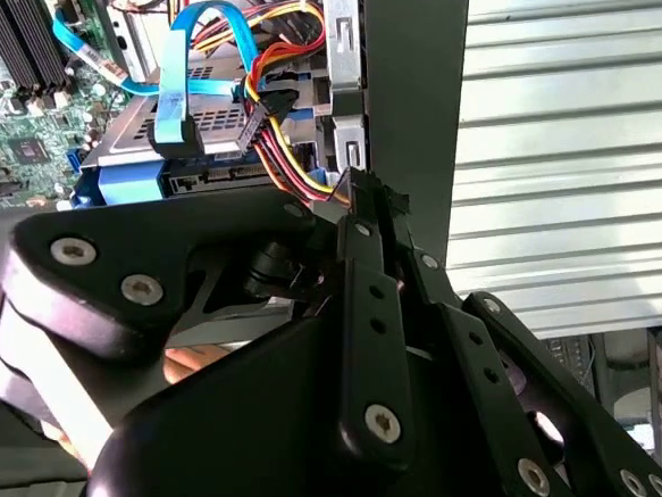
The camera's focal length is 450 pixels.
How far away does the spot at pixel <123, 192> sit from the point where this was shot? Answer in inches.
It's about 8.1 inches away.
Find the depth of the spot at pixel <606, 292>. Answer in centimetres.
It's about 51.0 centimetres away.
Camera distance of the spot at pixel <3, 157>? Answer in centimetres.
Its depth is about 34.3 centimetres.
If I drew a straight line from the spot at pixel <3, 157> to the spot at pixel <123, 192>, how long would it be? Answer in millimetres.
About 211 millimetres, straight-line.
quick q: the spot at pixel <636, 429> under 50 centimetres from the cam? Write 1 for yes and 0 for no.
0
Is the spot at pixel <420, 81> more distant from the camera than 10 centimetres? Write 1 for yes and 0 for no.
1
